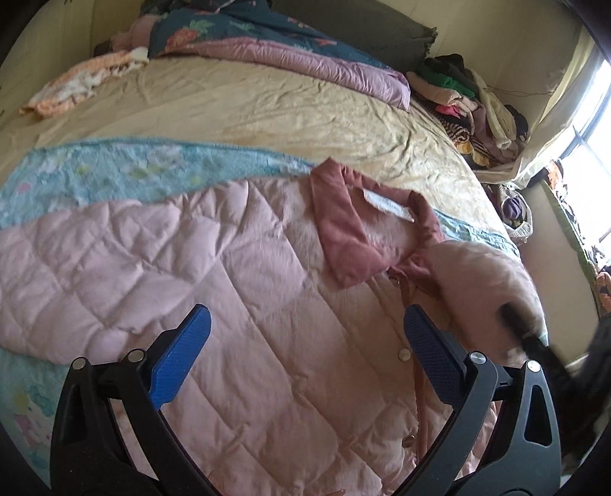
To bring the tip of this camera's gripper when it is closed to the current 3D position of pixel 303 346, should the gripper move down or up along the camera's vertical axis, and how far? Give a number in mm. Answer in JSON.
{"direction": "down", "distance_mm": 59}

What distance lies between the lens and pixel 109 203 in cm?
19.4

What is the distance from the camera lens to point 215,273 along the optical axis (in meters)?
0.204

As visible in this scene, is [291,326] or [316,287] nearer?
[291,326]

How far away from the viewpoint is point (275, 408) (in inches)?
6.11

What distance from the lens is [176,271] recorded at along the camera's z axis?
0.189 m

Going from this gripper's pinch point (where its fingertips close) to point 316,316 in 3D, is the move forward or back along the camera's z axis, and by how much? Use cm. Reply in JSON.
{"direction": "forward", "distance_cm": 8.9}

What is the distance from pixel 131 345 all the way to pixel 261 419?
0.394ft

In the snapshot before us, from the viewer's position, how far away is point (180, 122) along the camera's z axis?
369 millimetres

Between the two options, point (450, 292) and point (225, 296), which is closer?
point (225, 296)

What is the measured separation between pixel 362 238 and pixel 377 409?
196 millimetres

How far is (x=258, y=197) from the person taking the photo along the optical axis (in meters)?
0.268

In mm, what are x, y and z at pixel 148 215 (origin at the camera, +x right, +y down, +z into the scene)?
(-162, -28, 204)

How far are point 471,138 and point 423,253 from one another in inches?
59.00

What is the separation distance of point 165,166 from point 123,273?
0.191 metres

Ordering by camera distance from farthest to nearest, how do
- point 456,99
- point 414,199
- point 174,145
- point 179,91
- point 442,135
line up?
point 456,99
point 442,135
point 179,91
point 414,199
point 174,145

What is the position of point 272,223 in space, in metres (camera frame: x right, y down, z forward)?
(-0.035, -0.021, 0.256)

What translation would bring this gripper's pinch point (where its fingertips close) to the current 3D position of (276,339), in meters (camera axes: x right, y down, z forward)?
(-0.025, 0.050, 0.063)

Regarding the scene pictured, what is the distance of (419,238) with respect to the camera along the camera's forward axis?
1.079 feet

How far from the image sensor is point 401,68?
1.293 meters

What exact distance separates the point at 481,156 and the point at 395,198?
1502 mm

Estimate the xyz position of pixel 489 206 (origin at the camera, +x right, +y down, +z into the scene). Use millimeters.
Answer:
(656, -130, 643)

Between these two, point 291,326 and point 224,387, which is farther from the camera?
point 291,326

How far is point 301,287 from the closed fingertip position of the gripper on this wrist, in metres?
0.102

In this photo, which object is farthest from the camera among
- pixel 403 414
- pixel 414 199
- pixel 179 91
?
pixel 179 91

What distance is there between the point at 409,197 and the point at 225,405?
392mm

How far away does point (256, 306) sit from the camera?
204 millimetres
